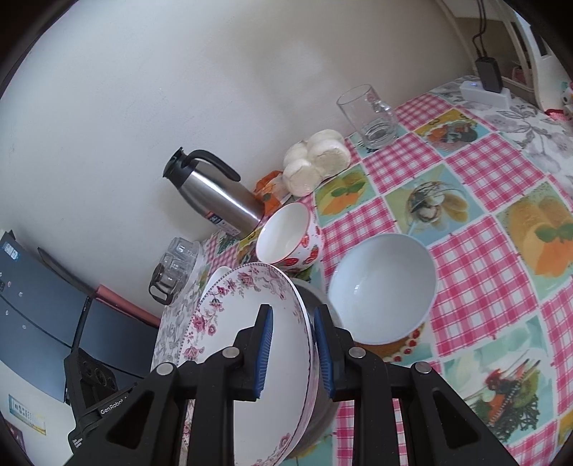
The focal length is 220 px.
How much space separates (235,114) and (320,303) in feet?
1.676

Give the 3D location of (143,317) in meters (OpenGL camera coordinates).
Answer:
(-1.167, -0.510, -1.403)

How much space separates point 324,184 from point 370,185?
12.4cm

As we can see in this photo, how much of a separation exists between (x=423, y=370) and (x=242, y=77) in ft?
1.962

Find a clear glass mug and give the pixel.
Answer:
(370, 114)

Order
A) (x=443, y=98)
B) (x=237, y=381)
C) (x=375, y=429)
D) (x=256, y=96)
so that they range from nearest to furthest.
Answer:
(x=375, y=429)
(x=237, y=381)
(x=443, y=98)
(x=256, y=96)

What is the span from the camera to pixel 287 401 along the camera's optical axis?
4.80 inches

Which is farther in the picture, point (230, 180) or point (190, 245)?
point (190, 245)

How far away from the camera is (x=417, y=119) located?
0.336 meters

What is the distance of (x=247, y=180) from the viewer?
2.075 ft

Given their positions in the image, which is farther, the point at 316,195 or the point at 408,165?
the point at 316,195

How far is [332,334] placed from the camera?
91 millimetres

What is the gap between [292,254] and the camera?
304 mm

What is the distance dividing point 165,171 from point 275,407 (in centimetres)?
51.6

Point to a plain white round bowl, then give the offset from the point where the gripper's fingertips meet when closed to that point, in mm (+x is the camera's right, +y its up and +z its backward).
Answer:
(381, 287), offset (98, -1, -95)

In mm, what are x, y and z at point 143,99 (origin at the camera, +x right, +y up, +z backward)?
(-411, 427, -397)

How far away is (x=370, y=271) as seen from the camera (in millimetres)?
238

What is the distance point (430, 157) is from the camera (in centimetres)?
27.5

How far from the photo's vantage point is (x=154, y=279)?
69.1cm
